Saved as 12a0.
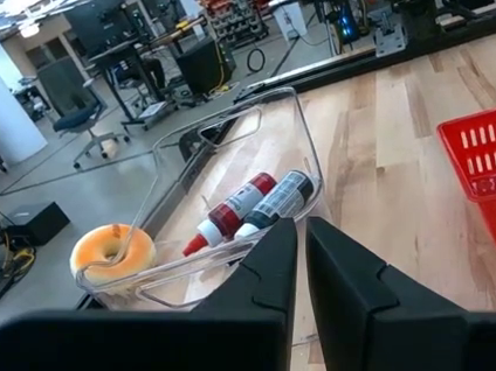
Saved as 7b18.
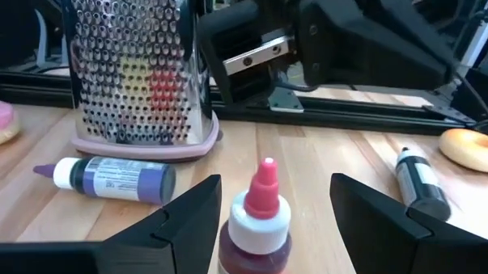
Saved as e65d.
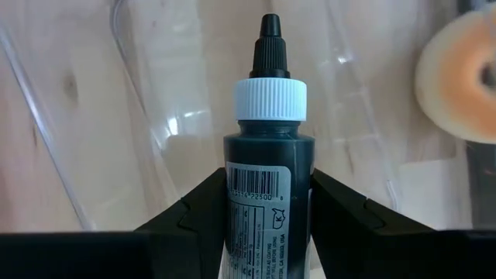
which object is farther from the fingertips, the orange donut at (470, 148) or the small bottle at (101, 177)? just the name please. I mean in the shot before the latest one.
The orange donut.
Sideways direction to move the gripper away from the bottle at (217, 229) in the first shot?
Right.
